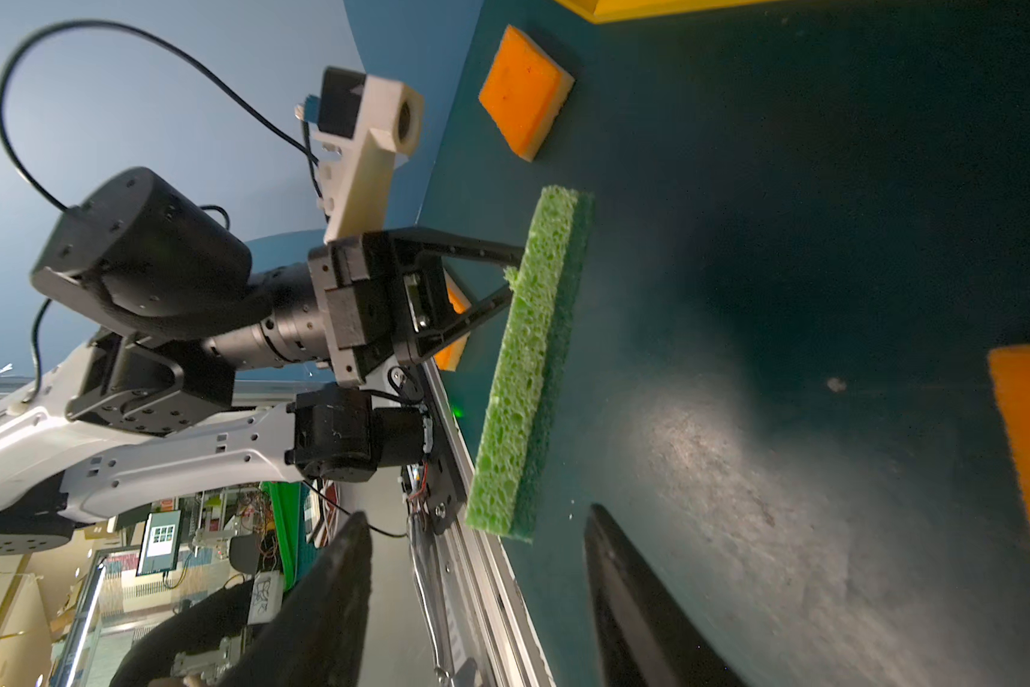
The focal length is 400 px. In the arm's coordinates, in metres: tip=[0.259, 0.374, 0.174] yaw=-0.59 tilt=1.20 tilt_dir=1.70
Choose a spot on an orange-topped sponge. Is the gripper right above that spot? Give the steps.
Orange-topped sponge: pixel (527, 87)
Where the gripper would land: (791, 482)
Error right in the picture ≈ -0.123 m
Error up in the picture ≈ 0.287 m
Picture right, in the arm's axes = (cos(yaw), sin(yaw)) = (cos(-0.59), sin(-0.59)) = (0.831, -0.556)
Picture up, in the arm's axes = (-sin(yaw), cos(yaw)) = (0.556, 0.831)
Move = error right * picture right + error up * picture up = -0.123 * (0.831, -0.556) + 0.287 * (0.556, 0.831) = (0.057, 0.307) m
Target = tip + move = (0.259, 0.374) + (0.057, 0.307) = (0.316, 0.681) m
Distance to move = sqrt(0.057^2 + 0.307^2) = 0.312 m
Lined up (within 0.02 m)? 0.312 >= 0.02, so no
